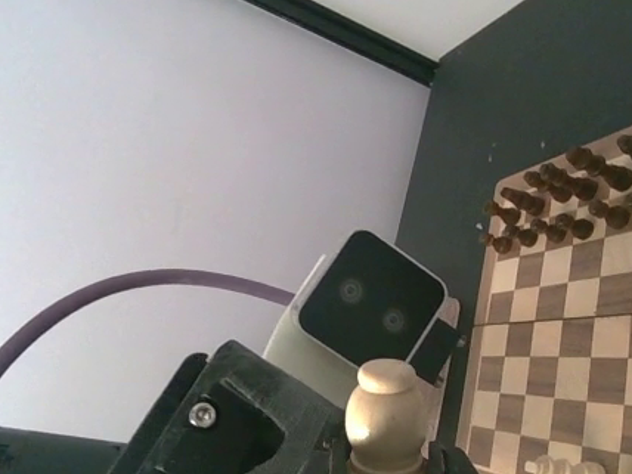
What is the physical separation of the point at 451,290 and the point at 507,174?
135 mm

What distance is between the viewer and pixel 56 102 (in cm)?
73.7

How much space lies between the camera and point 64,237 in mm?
723

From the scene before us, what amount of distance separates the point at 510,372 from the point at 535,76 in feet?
1.05

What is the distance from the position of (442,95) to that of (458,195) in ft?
0.63

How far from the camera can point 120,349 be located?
0.73 meters

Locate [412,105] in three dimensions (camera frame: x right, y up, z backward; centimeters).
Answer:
(14.9, 20.1, -89.3)

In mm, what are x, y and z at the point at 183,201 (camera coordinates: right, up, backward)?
(-170, 45, -772)

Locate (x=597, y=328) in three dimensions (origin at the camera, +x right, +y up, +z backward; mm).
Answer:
(192, -62, -375)

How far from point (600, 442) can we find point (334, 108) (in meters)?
0.61

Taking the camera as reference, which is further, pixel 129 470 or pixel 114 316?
pixel 114 316

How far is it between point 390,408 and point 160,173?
2.379 ft

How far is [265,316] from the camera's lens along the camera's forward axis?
78.9 centimetres

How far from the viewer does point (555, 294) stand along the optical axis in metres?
0.42

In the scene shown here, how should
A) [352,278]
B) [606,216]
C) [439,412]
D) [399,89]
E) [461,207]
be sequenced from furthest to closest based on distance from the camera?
[399,89] > [461,207] > [439,412] > [606,216] > [352,278]

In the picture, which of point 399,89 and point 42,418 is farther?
point 399,89

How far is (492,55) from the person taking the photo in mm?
693

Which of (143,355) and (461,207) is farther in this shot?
(143,355)

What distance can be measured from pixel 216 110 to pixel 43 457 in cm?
63.3

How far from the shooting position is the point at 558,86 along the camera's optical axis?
0.55 metres

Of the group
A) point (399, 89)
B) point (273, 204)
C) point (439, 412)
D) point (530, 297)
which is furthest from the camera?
point (399, 89)

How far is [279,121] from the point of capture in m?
0.82

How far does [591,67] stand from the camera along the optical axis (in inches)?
20.02
